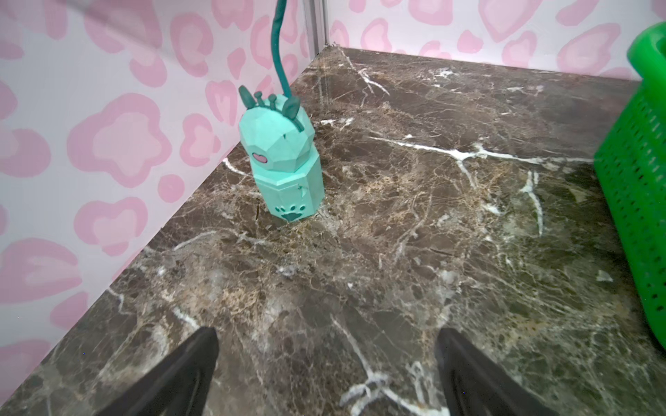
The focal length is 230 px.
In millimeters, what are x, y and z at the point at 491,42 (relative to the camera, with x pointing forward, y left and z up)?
(358, -255, 238)

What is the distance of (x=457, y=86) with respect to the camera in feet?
1.091

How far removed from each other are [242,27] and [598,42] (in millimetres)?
488

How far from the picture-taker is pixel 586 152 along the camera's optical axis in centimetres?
24.0

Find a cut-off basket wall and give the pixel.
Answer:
(634, 201)

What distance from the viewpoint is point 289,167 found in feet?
0.597

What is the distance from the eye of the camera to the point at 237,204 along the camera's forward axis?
254 mm

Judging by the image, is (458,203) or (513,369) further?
(458,203)

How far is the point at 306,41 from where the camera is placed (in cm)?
44.2

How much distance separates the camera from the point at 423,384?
0.151m

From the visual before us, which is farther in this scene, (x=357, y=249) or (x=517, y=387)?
(x=357, y=249)

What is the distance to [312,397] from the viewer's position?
0.154 metres

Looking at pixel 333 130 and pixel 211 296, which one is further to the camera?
pixel 333 130

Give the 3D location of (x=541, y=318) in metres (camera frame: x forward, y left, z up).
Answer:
(0.164, -0.152, -0.074)

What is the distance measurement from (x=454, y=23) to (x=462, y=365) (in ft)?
1.483

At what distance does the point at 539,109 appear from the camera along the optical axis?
0.937ft

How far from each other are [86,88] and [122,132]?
4.3 centimetres

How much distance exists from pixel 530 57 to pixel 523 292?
0.361 meters
